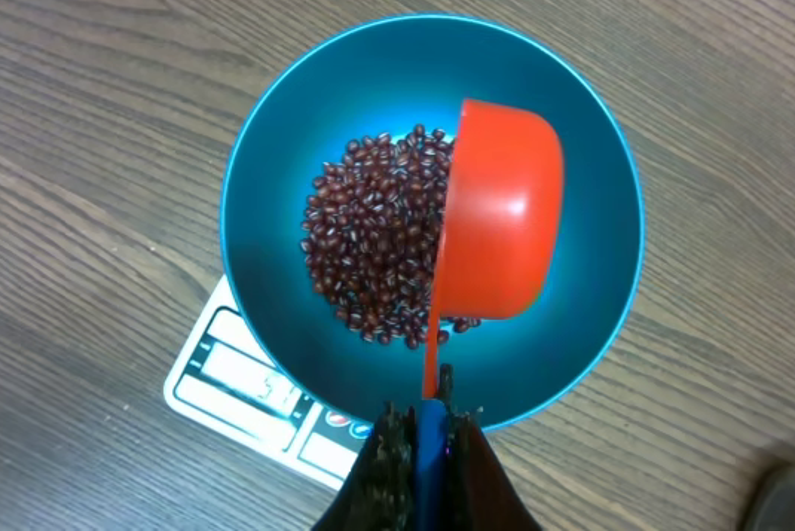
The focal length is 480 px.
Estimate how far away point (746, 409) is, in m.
0.313
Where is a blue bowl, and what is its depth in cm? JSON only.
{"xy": [572, 354], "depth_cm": 20.4}
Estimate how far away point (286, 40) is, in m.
0.287
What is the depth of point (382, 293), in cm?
23.7
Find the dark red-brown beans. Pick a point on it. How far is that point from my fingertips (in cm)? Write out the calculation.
Where the fingertips would meet: pixel (440, 438), depth ≈ 9.5 cm
Dark red-brown beans: pixel (372, 241), depth ≈ 23.7 cm
Forward = object depth - fingertip depth = 23.7 - 9.5 = 14.2 cm
Right of the fingertips ≈ -3.4 cm
Down from the fingertips ≈ -4.4 cm
Total distance = √(forward² + right² + down²) = √(14.2² + (-3.4)² + (-4.4)²) = 15.2 cm
